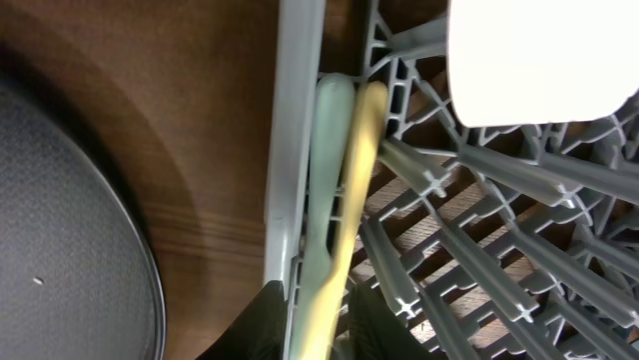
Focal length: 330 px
**Question:** What's the camera depth reading for point x=33, y=213?
(1) 13 cm
(2) 4 cm
(3) 21 cm
(4) 7 cm
**Answer:** (3) 21 cm

**Question:** Work out how far point x=514, y=287 is from the camera's viewpoint.
(1) 39 cm
(2) 15 cm
(3) 24 cm
**Answer:** (2) 15 cm

**Question:** Point x=310, y=263 is how far from the camera?
(1) 56 cm
(2) 93 cm
(3) 33 cm
(4) 20 cm
**Answer:** (4) 20 cm

**Question:** What's the depth to point x=261, y=280?
(1) 24 cm
(2) 4 cm
(3) 7 cm
(4) 13 cm
**Answer:** (1) 24 cm

